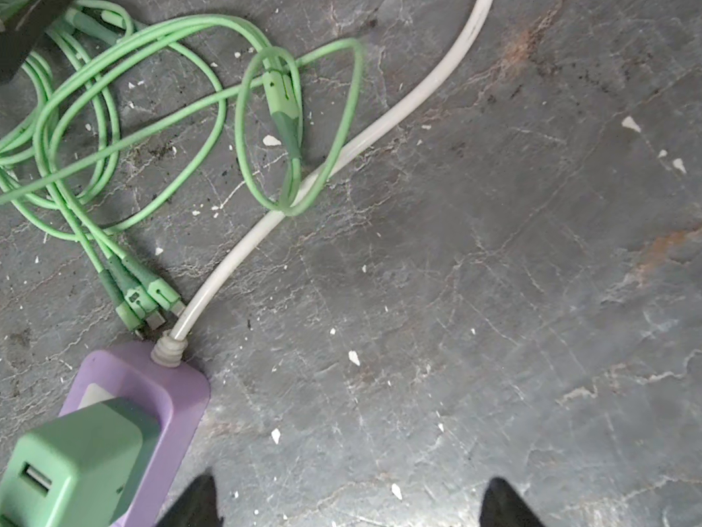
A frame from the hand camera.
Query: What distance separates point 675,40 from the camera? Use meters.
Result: About 0.183 meters
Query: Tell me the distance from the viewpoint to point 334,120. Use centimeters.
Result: About 21.1 centimeters
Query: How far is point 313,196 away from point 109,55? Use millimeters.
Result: About 128 millimeters
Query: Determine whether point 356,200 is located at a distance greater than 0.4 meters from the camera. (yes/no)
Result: No
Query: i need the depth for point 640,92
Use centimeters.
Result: About 18.6 centimeters
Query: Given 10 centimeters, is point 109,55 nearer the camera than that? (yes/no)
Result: No
